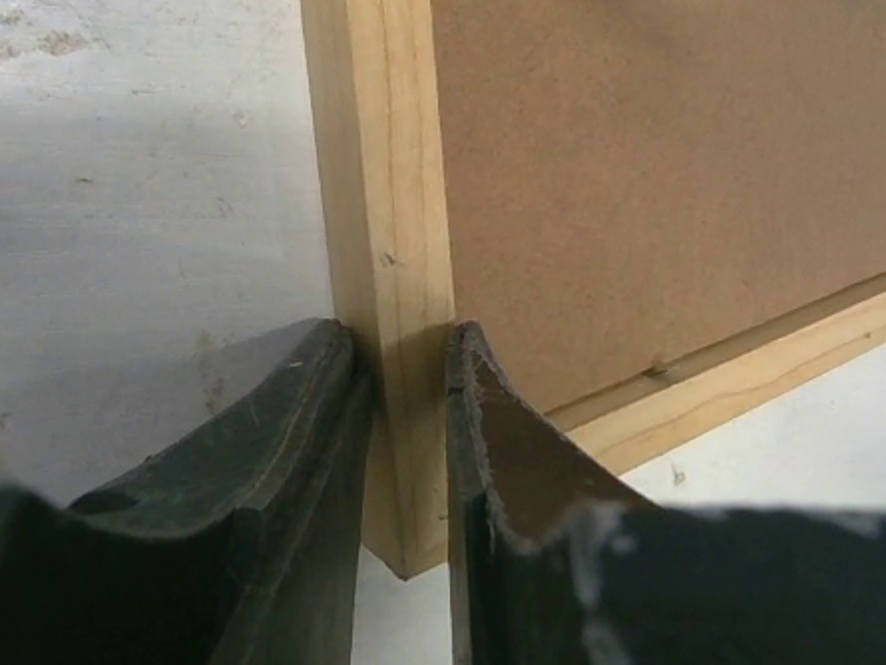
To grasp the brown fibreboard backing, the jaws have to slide right.
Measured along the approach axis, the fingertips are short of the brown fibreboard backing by 58 millimeters.
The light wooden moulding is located 30 millimeters from the end effector's fingertips.
